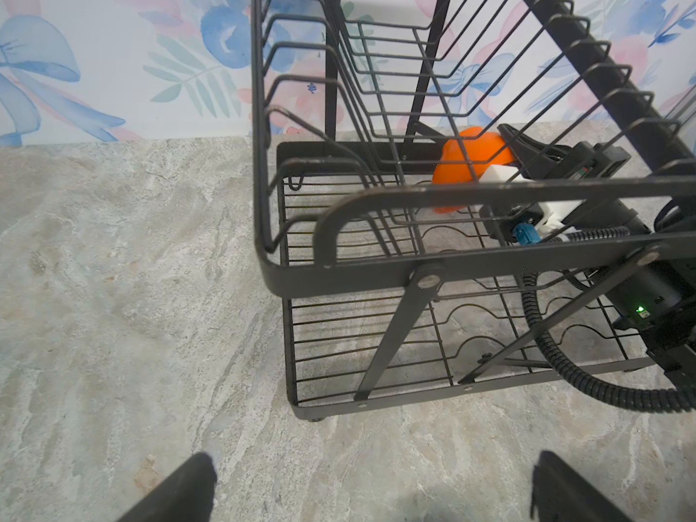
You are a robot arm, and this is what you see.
[request] How far into the scene is the spot at pixel (226, 478), counting from the camera? A rough figure will do.
[reply] Close to 28 centimeters.
[request] Please tell me whether the spot at pixel (609, 474) or the spot at pixel (20, 147) is farther from the camera.
[reply] Looks like the spot at pixel (20, 147).
[request] depth check: the spot at pixel (572, 502) vs the spot at pixel (127, 140), which is farther
[reply] My answer is the spot at pixel (127, 140).
[request] Where along the depth axis is the spot at pixel (506, 480), counting from the camera? A rough figure will do.
[reply] Looks like 29 centimeters.
